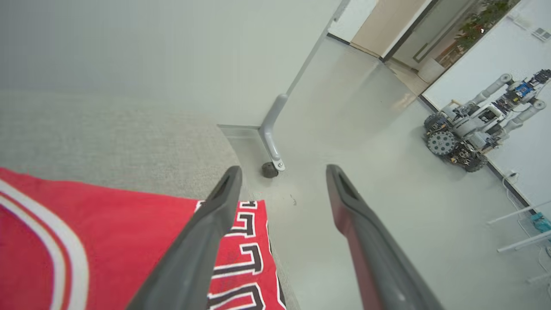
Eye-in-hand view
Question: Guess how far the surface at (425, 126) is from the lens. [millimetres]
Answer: About 2046 mm

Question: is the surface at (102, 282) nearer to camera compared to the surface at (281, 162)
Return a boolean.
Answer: True

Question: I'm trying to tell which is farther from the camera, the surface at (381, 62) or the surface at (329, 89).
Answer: The surface at (381, 62)

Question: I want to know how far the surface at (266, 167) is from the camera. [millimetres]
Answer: About 775 mm

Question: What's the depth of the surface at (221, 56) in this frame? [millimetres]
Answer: About 545 mm

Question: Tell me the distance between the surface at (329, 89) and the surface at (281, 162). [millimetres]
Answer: About 1122 mm

